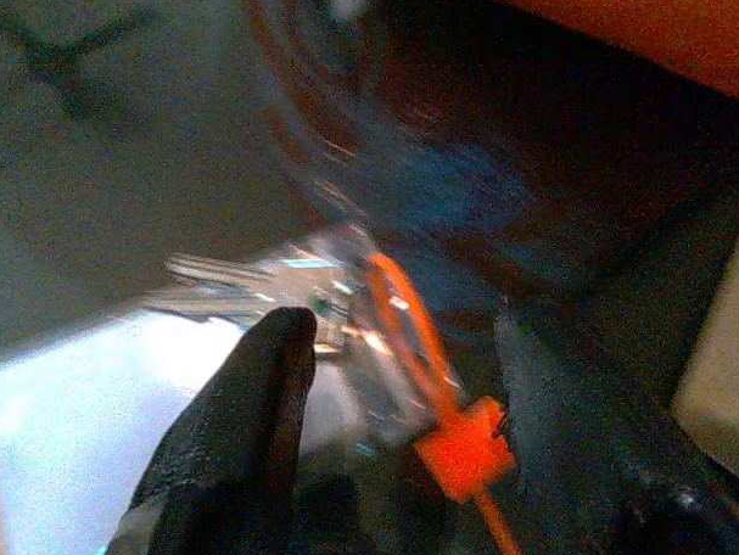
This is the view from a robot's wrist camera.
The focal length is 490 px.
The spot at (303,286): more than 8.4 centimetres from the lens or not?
Yes
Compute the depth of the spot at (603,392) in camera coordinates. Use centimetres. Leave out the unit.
6.7
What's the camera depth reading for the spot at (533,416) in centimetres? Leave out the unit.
8.1
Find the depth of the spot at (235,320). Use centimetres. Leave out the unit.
13.9
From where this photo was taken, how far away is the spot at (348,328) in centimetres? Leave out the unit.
14.0
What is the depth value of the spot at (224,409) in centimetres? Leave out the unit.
6.8
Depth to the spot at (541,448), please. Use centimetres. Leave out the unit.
7.8
